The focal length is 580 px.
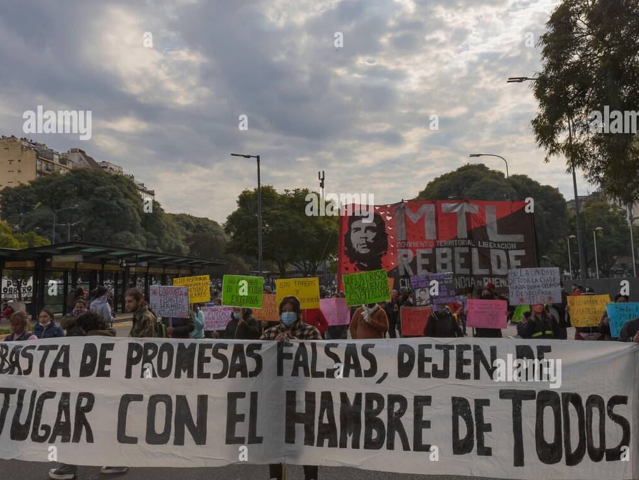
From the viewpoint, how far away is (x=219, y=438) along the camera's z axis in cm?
465

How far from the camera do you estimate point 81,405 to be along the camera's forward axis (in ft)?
16.2

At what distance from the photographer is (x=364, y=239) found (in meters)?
12.3

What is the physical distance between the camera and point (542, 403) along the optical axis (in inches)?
171

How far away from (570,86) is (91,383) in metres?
12.8

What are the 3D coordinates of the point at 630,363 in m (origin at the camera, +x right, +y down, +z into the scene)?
(2.34, 0.92, 4.26)

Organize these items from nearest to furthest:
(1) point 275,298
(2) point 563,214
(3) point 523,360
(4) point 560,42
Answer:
1. (3) point 523,360
2. (1) point 275,298
3. (4) point 560,42
4. (2) point 563,214

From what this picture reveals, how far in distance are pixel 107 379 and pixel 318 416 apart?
1.83 metres

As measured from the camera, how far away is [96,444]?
481 centimetres

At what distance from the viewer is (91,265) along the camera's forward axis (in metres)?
28.2

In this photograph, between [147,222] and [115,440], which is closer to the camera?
[115,440]

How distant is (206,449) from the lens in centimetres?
465

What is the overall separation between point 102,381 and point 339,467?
89.2 inches

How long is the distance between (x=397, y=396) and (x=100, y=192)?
202ft

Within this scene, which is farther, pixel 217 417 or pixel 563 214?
pixel 563 214

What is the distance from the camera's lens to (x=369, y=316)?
29.0ft

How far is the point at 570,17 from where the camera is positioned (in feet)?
45.5

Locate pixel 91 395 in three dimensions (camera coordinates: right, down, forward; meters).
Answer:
(-1.91, 1.30, 4.92)

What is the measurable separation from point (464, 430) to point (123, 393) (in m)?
2.80

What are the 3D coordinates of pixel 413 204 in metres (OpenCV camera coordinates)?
(2.00, -0.76, 12.14)

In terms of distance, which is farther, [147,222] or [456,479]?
[147,222]

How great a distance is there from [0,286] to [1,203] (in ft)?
153

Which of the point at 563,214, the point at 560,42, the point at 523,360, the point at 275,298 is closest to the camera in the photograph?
the point at 523,360
